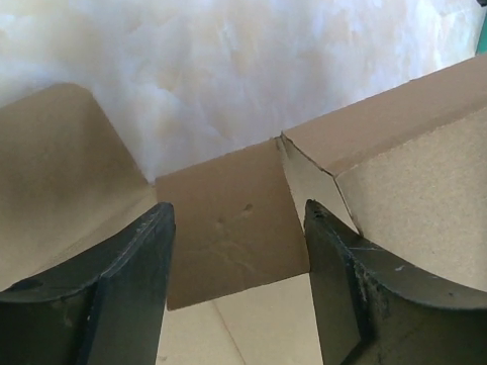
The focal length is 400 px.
Question: Where along the depth axis is the cardboard at (435,166), counting from the camera in centimeters?
Answer: Around 12.3 cm.

Question: Sideways adjustment for the cardboard at (435,166) in centimeters?
Answer: Estimate: 6.2 cm right.

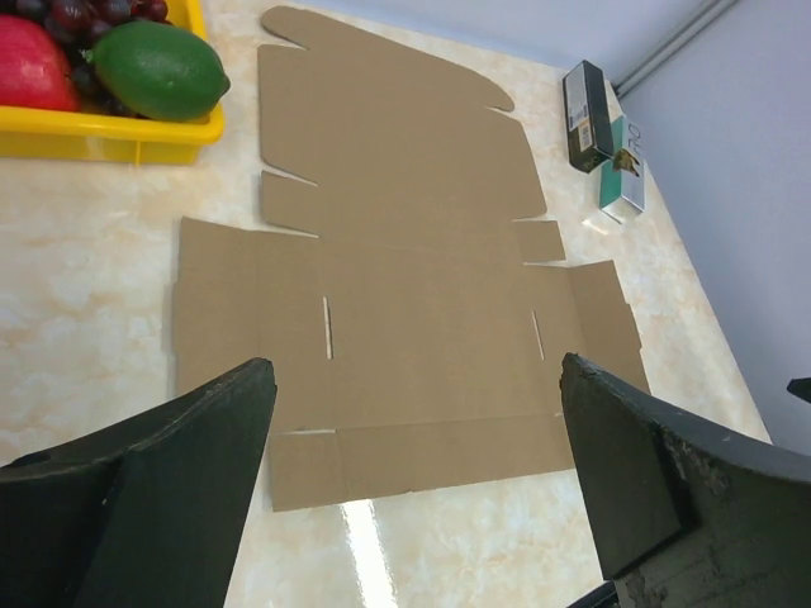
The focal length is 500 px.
Question: Where along the depth axis is the yellow fruit tray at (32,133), counting from the camera in centimeters?
Answer: Around 34.3 cm.

Question: Sideways adjustment for the cardboard at (409,329) in centimeters?
Answer: Estimate: 0.5 cm left.

